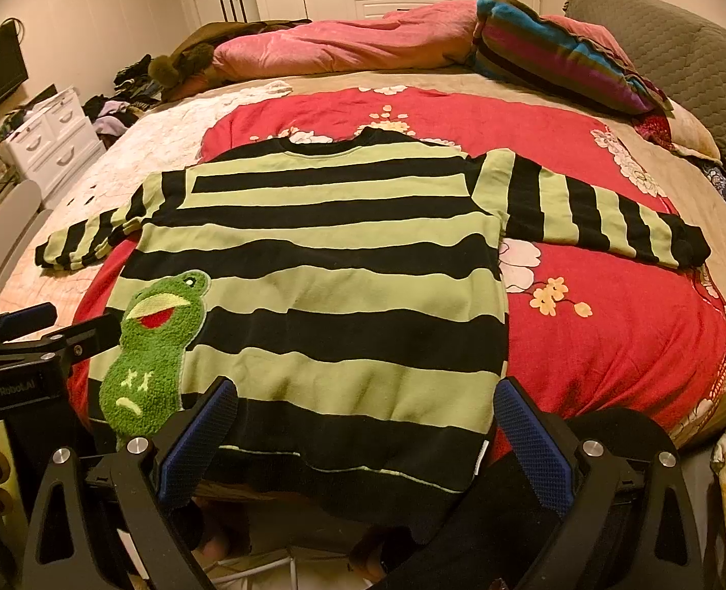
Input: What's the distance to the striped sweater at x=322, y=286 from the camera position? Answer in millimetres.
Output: Close to 264mm.
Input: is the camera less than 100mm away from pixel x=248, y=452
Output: No
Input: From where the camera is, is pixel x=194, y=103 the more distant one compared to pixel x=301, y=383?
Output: Yes
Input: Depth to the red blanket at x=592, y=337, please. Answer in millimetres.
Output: I'd say 210mm.
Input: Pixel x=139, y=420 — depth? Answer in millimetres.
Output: Around 204mm.
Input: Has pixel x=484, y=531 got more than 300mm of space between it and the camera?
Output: No
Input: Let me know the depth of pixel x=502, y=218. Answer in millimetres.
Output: Pixel x=502, y=218 sits about 300mm away.
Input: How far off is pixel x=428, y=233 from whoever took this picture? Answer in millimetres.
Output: Roughly 298mm.
